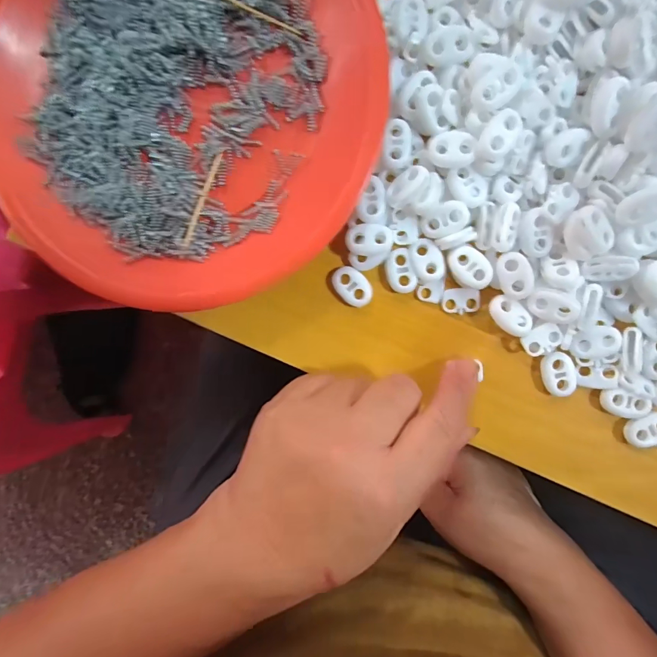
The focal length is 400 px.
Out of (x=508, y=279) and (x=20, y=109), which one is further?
(x=20, y=109)

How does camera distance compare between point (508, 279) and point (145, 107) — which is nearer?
point (508, 279)

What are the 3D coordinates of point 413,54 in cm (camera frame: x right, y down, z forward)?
(3.9, -12.5, 17.8)

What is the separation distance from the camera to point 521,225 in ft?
0.580

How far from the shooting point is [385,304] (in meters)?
0.202

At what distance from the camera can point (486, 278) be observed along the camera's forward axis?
182 mm

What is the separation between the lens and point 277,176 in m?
0.203

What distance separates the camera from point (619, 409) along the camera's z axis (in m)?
0.185

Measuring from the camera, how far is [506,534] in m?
0.225

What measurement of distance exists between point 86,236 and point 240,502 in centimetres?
15.1

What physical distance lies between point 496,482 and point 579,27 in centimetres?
23.4

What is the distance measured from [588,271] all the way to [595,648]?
20.2cm

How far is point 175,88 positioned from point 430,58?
12.6cm

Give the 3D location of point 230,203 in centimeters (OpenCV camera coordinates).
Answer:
(-5.0, -6.4, 20.5)

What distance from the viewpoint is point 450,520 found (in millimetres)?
237

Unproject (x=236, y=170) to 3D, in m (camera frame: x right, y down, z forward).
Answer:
(-0.047, -0.081, 0.204)

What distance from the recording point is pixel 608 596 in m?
0.222

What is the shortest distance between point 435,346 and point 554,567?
0.147 m

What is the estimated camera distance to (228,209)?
0.205 m

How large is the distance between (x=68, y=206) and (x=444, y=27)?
0.201m
